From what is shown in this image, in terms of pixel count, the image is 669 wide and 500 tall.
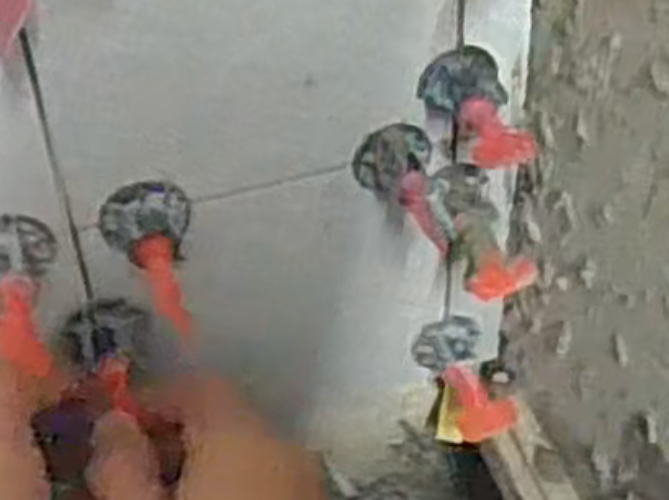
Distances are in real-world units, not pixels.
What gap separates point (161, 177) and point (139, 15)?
70 mm

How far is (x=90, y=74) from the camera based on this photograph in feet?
1.309

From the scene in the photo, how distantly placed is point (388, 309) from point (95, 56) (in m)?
0.195

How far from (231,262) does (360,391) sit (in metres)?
0.124

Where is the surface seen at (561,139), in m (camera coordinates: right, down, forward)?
(0.086, -0.042, 0.446)

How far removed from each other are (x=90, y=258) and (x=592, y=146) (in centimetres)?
19.1

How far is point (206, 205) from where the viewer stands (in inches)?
17.84

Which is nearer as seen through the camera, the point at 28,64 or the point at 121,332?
the point at 28,64

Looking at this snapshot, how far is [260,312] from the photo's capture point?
0.504 meters

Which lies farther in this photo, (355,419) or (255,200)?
(355,419)

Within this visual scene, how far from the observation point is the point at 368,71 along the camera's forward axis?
1.424ft

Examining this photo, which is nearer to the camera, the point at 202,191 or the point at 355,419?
the point at 202,191

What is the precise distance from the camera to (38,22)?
0.378 m

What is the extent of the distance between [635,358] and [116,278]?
0.649 feet

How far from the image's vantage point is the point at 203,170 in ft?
1.449

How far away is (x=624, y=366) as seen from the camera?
446 millimetres

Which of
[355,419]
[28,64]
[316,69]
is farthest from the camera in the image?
[355,419]

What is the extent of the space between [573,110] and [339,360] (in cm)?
17.6

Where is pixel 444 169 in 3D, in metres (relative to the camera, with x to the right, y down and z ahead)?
(0.044, -0.033, 0.480)

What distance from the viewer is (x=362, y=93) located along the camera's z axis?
0.440 metres

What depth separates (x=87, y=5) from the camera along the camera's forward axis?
0.380 metres

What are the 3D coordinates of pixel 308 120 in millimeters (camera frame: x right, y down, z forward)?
(-10, -48, 441)

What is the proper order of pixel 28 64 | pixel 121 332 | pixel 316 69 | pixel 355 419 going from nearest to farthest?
pixel 28 64, pixel 316 69, pixel 121 332, pixel 355 419
